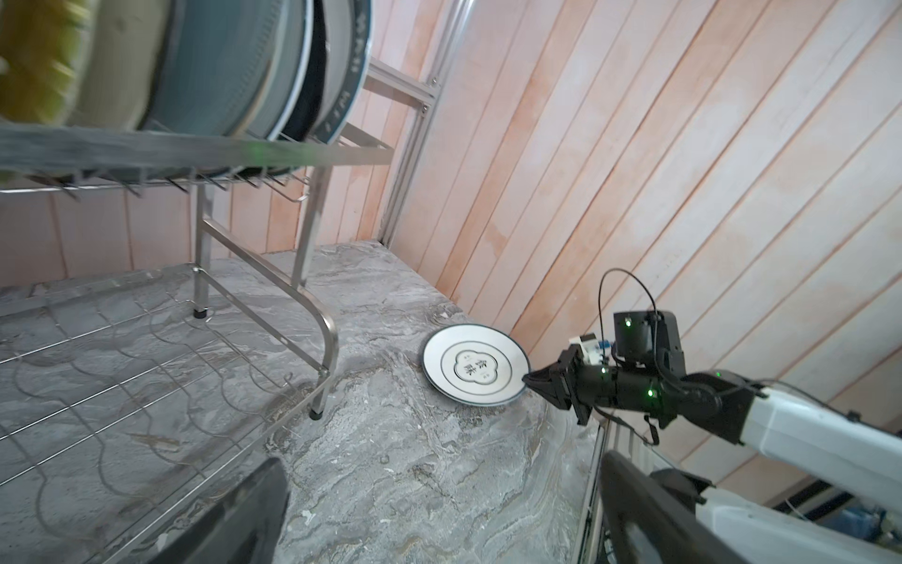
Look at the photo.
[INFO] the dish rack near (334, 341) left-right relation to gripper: Left.
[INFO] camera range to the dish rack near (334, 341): 35.9 centimeters.
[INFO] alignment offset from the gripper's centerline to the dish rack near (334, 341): 11.8 centimeters to the left / 12.1 centimeters down.
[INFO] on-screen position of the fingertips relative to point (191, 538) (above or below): Above.
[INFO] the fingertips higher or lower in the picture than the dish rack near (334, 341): Lower.
